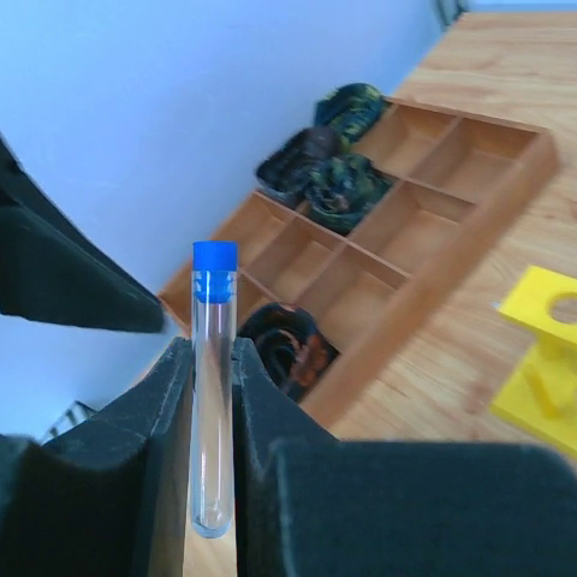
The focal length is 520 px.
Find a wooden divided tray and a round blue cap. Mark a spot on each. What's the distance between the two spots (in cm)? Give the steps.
Wooden divided tray: pixel (468, 165), depth ≈ 51.6 cm
Round blue cap: pixel (213, 251), depth ≈ 14.5 cm
Gap across the image ≈ 26.4 cm
Depth gap = 51.6 − 14.5 = 37.1 cm
Distance = √(gap across the image² + depth gap²) = √(26.4² + 37.1²) = 45.5 cm
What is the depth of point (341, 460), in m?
0.033
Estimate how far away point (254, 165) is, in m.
0.645
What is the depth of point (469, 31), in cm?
63.7
